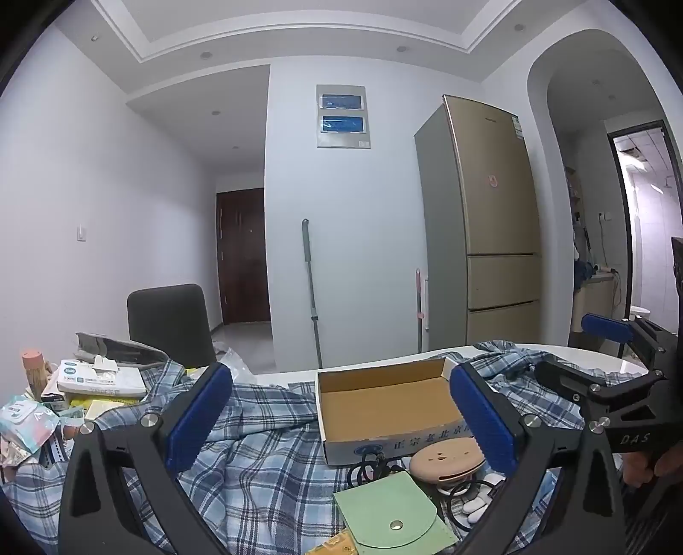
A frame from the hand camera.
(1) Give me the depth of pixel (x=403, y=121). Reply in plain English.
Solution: Pixel (x=403, y=121) is at a depth of 1.44 meters.
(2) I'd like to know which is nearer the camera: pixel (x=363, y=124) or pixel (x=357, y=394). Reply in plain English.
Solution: Of pixel (x=363, y=124) and pixel (x=357, y=394), the one in front from the camera's view is pixel (x=357, y=394).
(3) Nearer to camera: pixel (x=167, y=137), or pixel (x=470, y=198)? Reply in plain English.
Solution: For pixel (x=167, y=137) versus pixel (x=470, y=198), closer to the camera is pixel (x=470, y=198).
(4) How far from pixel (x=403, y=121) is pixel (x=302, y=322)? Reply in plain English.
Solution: Going straight from pixel (x=302, y=322) to pixel (x=403, y=121) covers 1.44 meters.
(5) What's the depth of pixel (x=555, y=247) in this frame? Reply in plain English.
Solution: In this image, the depth of pixel (x=555, y=247) is roughly 1.19 meters.
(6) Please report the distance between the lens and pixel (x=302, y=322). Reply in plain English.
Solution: In this image, the depth of pixel (x=302, y=322) is roughly 1.48 meters.
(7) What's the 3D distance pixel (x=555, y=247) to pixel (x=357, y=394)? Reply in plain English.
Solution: Pixel (x=555, y=247) and pixel (x=357, y=394) sit about 1.56 meters from each other.
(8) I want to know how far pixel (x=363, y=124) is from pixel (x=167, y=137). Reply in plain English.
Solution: Going straight from pixel (x=363, y=124) to pixel (x=167, y=137) covers 2.17 meters.
